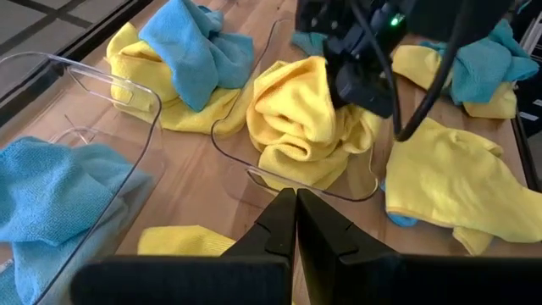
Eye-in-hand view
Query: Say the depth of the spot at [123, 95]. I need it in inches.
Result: 14.3 inches, roughly.
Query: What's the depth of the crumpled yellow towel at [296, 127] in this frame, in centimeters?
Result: About 31.7 centimeters.
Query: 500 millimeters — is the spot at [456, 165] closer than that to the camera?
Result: Yes.
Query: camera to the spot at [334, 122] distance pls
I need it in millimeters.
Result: 299 millimeters from the camera.
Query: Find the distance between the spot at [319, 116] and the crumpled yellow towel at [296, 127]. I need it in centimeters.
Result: Just about 3.0 centimeters.
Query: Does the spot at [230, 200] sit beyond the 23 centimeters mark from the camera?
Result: Yes.
